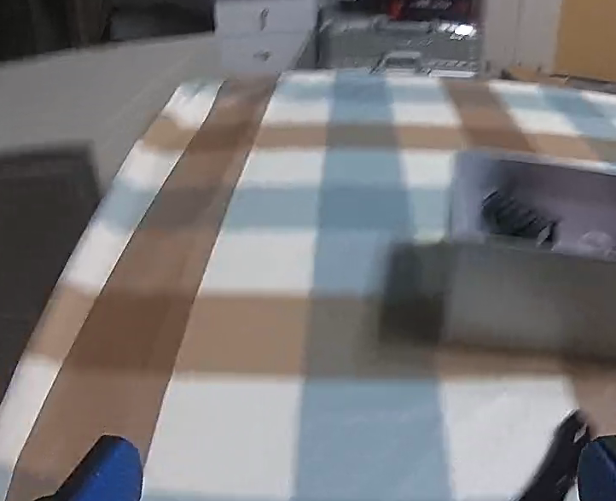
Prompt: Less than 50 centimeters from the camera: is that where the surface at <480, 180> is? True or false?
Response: True

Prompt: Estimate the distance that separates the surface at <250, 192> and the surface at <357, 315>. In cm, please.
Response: 15.0 centimeters

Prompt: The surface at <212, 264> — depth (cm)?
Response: 30.8 centimeters

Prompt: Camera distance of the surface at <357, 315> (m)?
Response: 0.267 meters

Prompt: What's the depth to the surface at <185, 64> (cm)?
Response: 53.7 centimeters

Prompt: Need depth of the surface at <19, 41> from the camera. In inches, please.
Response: 62.6 inches

